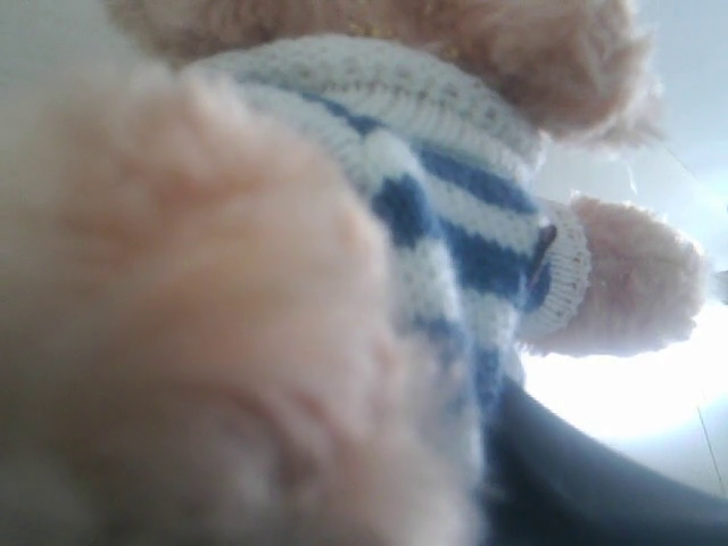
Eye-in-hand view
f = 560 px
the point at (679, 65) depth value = 44.9 inches
